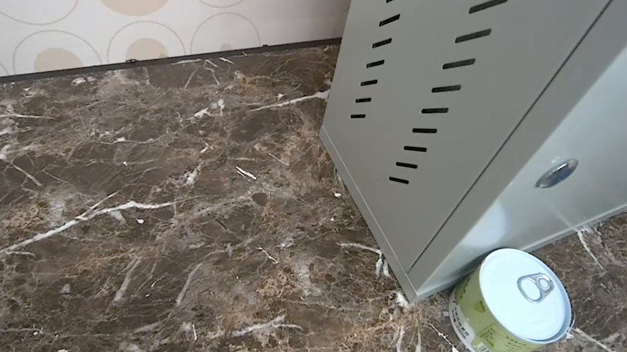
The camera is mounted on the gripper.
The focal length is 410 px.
Could you tell me whether the green-labelled can would fit into a gap 0.053 meters wide?
(A) No
(B) Yes
Answer: (A) No
How far from the camera would you say the green-labelled can is?
(A) 0.326 meters
(B) 0.200 meters
Answer: (A) 0.326 meters
